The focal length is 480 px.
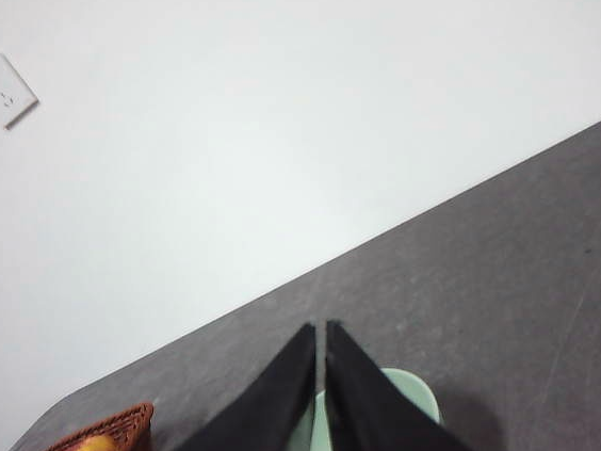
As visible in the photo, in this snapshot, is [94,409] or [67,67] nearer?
[67,67]

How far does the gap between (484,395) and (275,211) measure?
0.497 m

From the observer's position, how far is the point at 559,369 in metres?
0.329

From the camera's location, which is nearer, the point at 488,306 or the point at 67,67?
the point at 488,306

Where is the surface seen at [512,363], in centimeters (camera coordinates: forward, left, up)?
(36.1, -16.0, -10.4)

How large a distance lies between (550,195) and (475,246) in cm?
10.5

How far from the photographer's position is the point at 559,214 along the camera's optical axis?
1.642 feet

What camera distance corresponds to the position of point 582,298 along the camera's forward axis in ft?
1.230

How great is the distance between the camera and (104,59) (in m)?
0.767

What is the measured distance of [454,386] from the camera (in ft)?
1.232

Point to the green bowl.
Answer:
[411, 392]

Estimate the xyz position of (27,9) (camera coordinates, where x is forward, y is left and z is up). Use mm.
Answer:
(765, 424, 337)

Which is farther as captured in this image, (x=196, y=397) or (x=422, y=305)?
(x=196, y=397)

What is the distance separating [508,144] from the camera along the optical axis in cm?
67.6

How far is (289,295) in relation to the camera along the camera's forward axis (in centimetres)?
76.6

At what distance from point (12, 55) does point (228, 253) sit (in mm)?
470

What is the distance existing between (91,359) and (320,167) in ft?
2.051

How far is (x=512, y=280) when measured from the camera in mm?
450
